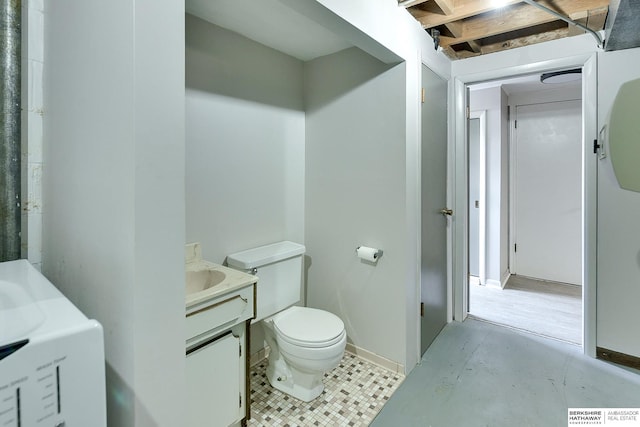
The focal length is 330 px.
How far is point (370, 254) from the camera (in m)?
2.158
